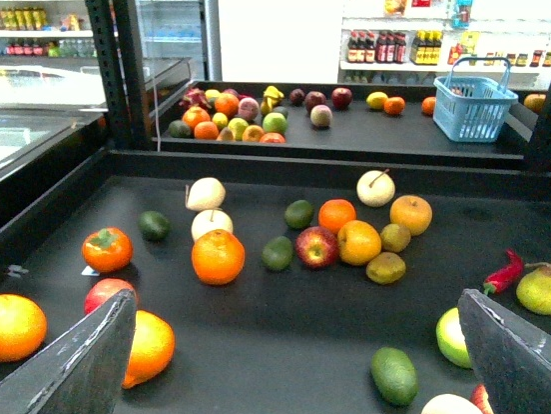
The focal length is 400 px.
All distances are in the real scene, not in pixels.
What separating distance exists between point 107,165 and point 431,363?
0.918 metres

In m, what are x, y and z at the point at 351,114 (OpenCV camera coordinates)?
(0.305, -0.370, 1.611)

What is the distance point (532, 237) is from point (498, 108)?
2.024 ft

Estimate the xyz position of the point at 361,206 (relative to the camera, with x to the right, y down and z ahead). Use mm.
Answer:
(208, -1, 968)

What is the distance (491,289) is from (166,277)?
22.73 inches

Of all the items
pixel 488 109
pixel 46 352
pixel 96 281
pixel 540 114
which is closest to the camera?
pixel 46 352

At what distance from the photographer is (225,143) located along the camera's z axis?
1.151m

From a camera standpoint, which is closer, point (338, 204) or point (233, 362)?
point (233, 362)

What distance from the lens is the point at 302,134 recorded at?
1422 millimetres

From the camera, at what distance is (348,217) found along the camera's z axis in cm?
83.0

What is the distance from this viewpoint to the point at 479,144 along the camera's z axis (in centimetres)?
134.5

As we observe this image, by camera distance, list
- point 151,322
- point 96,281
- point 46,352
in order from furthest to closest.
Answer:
1. point 96,281
2. point 151,322
3. point 46,352

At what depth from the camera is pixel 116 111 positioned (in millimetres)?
1042

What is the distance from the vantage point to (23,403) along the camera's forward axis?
0.061 meters

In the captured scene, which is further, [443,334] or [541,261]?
[541,261]

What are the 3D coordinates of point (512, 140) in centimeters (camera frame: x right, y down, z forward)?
(75.6, -21.2, 128.8)

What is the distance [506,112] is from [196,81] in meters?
1.254

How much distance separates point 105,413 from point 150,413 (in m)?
0.490

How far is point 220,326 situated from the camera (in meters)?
0.633

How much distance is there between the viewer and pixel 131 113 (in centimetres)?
106.7

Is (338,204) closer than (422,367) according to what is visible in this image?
No

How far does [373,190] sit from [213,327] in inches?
19.94

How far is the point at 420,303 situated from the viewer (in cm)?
68.1
